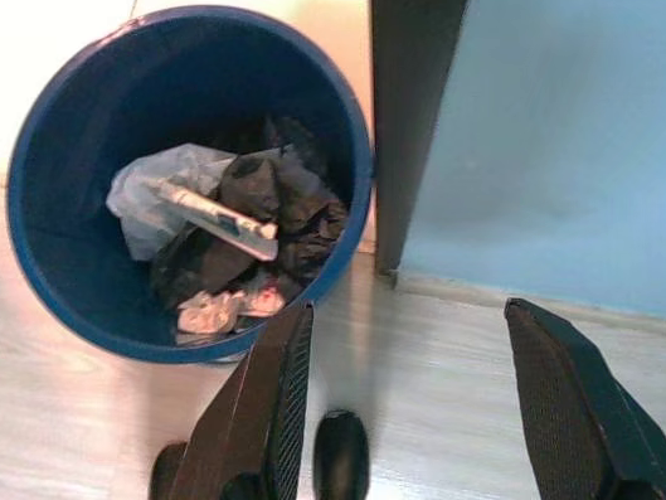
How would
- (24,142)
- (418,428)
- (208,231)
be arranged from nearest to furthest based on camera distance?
1. (24,142)
2. (208,231)
3. (418,428)

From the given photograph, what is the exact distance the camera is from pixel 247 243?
1.581ft

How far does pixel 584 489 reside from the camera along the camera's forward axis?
0.071 metres

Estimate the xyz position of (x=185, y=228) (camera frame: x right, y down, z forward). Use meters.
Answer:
(-0.150, -0.022, 0.527)

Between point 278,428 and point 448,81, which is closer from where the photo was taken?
point 278,428

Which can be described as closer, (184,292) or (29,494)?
(184,292)

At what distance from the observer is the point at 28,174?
428mm

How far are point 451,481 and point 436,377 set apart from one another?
0.416 feet

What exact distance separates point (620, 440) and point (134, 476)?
27.43 inches

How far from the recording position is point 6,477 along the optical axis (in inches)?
26.00

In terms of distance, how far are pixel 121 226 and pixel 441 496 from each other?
0.489 metres

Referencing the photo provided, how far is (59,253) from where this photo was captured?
44.4 cm

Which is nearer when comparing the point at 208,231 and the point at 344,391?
the point at 208,231

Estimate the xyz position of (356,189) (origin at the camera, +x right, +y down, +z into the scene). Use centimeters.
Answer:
(1.9, -4.7, 39.2)

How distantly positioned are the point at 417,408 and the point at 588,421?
0.594m

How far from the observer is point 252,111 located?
551 millimetres

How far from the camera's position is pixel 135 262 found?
0.556 metres

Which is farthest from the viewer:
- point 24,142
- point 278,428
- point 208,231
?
point 208,231

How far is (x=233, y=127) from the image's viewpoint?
57.0 cm

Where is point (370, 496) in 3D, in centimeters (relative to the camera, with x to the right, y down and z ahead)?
(4.8, 30.6, 62.0)

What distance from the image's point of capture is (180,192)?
500mm

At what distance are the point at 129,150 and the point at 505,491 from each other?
58.4 centimetres

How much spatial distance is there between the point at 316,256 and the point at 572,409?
0.415 meters
